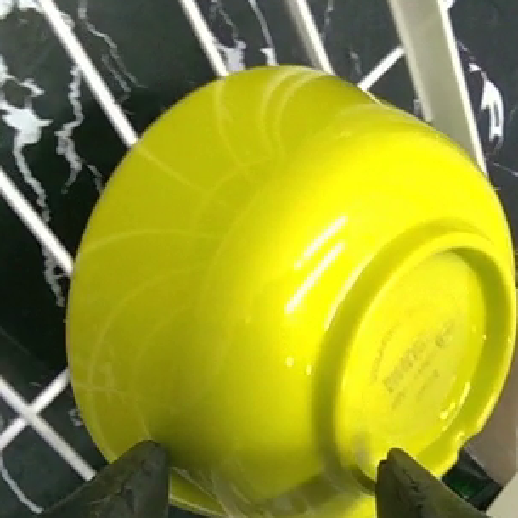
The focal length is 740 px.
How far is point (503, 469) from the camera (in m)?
0.274
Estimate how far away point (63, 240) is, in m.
0.194
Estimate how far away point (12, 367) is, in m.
0.196
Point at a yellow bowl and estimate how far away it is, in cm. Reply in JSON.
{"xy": [291, 289], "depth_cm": 12.8}
